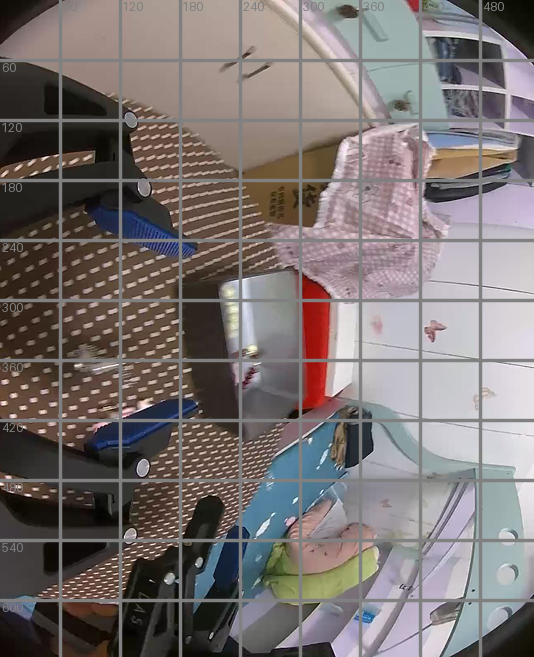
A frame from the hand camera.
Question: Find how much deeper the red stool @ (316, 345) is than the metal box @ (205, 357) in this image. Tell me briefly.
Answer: 108.5 centimetres farther.

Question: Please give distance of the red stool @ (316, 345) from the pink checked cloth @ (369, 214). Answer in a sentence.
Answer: That's roughly 77.0 centimetres.

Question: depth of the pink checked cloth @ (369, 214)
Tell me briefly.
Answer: Maybe 65.4 centimetres.

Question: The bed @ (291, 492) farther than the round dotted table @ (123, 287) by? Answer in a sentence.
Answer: The bed @ (291, 492) is 82.9 centimetres farther back.

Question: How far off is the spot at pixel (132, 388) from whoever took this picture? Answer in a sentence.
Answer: It's roughly 19.3 centimetres from the lens.

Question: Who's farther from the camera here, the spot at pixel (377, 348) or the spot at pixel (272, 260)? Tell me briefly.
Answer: Looks like the spot at pixel (377, 348).

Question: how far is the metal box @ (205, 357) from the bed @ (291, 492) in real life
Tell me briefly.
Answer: Approximately 110.9 centimetres.

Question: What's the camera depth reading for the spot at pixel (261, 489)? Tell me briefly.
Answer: 83.8 centimetres from the camera.

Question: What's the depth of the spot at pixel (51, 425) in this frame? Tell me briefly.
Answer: Looks like 13.5 centimetres.

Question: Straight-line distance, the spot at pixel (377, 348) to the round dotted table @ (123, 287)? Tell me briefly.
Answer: roughly 149.1 centimetres

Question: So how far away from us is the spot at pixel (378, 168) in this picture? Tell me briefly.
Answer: 64.5 centimetres or so.

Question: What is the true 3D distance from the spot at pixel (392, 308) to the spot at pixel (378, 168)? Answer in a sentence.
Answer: It comes to 88.9 centimetres.

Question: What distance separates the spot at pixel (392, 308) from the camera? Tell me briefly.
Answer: Maybe 133.5 centimetres.

